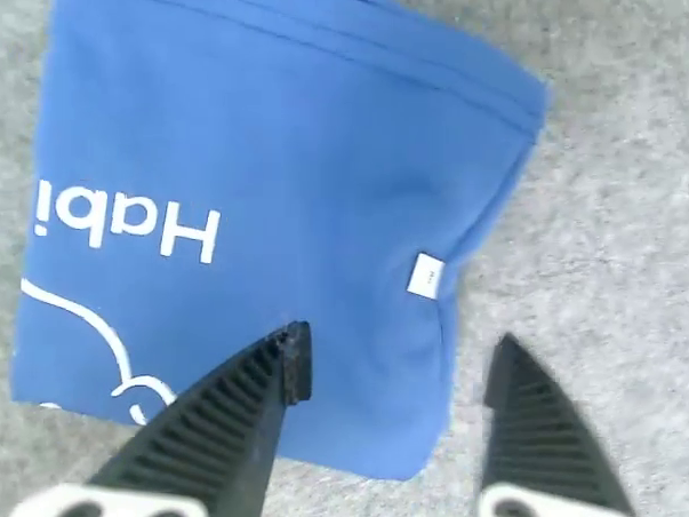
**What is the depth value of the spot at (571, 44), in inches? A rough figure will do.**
Maybe 7 inches.

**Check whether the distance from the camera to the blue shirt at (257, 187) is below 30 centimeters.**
yes

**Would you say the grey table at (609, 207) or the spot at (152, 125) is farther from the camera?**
The grey table at (609, 207) sits farther back.

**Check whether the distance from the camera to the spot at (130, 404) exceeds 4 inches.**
yes

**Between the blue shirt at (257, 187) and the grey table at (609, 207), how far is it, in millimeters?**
It's about 140 millimeters.

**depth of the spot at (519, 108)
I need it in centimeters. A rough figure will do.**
The depth is 16 centimeters.

